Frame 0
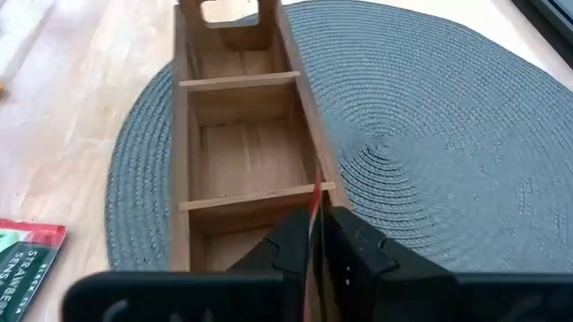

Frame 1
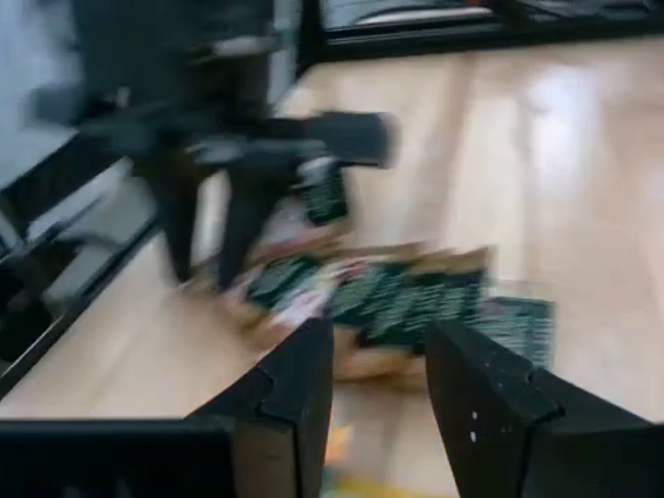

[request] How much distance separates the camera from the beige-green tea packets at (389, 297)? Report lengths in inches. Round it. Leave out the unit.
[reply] 8
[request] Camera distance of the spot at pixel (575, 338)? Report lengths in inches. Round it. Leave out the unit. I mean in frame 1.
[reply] 7
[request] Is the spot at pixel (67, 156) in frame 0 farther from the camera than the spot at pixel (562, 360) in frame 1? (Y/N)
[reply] Y
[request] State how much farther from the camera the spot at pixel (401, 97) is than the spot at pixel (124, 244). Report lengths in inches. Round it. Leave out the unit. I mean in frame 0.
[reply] 3
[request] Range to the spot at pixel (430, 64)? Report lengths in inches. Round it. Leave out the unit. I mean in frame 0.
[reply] 10
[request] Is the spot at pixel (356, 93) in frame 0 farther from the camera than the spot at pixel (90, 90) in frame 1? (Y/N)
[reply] Y
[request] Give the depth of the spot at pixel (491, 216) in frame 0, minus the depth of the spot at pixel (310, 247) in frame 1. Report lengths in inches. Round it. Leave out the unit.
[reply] -2
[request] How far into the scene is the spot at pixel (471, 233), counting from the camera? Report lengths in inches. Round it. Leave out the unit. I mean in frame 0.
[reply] 7
